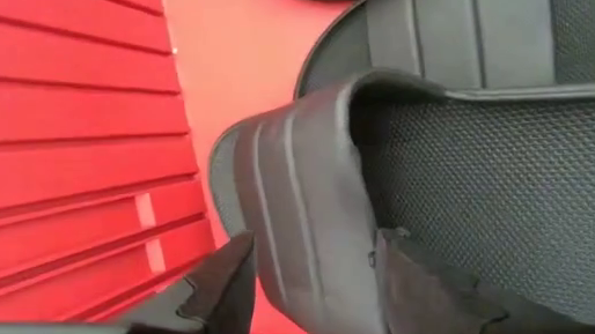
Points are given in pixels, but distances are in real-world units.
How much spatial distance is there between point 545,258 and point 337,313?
0.088 m

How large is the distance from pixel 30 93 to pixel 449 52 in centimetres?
20.6

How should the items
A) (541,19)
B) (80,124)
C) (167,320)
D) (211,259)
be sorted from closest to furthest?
(167,320), (211,259), (541,19), (80,124)

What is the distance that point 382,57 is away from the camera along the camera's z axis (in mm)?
186

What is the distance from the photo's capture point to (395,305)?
3.54 inches

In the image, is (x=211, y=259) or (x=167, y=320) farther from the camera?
(x=211, y=259)

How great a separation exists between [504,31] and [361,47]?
68mm

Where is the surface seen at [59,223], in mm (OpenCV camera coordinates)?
(-125, 30, 187)

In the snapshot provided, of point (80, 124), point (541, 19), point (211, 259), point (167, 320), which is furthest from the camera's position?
point (80, 124)

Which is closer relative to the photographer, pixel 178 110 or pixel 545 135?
pixel 545 135

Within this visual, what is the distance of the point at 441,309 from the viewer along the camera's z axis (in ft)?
0.228

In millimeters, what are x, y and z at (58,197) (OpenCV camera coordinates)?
(-127, 16, 189)

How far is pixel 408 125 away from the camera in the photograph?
6.77 inches

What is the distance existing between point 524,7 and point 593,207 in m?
0.081

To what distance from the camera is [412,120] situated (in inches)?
6.74

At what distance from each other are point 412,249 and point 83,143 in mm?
193

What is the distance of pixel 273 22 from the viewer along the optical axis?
0.252 metres

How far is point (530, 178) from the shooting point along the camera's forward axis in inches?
6.06

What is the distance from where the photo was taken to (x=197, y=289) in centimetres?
6.6

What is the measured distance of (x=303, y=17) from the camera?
0.243 metres

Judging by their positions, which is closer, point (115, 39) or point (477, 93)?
point (477, 93)

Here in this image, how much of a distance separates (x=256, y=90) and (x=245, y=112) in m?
0.017

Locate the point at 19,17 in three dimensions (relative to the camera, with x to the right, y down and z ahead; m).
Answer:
(-0.146, -0.078, 0.189)
